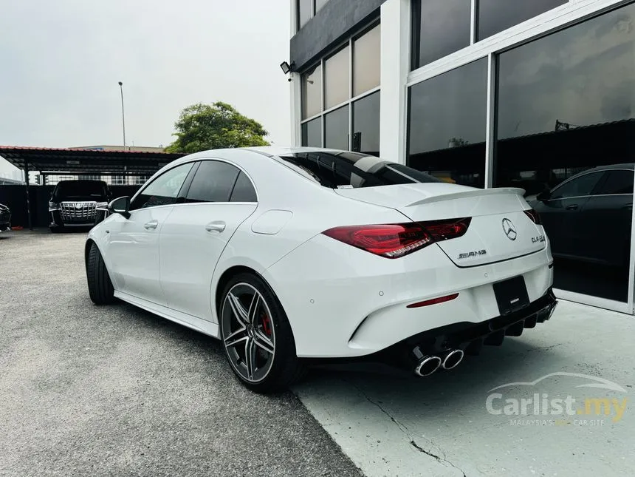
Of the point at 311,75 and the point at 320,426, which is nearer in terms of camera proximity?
the point at 320,426

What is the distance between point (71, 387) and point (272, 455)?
1.50 metres

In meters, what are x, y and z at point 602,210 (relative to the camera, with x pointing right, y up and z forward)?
(2.65, 0.26, 4.21)

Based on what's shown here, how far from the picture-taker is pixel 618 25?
4047mm

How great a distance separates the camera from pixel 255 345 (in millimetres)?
2584

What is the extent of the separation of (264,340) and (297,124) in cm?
1007

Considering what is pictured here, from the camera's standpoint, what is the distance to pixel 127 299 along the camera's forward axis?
4.09 metres

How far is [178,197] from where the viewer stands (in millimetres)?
3434

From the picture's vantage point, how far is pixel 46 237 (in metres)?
13.7

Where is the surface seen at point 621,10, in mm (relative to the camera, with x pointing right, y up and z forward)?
(2694, 2016, 4012)

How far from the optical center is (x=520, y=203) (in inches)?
101

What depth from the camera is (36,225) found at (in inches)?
724

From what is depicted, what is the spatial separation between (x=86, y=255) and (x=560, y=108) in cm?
518

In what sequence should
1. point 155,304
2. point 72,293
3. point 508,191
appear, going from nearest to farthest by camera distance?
point 508,191
point 155,304
point 72,293

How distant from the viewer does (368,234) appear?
2023 mm

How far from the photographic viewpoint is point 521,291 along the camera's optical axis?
2.32 metres

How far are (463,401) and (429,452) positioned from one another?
0.53 metres

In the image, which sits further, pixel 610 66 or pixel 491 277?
pixel 610 66

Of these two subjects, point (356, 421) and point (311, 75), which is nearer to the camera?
point (356, 421)

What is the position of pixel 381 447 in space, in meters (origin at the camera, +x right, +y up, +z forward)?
(0.29, -0.94, 2.04)

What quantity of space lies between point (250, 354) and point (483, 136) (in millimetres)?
4262

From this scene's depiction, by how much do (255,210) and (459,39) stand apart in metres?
4.79

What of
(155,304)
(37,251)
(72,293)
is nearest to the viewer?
(155,304)
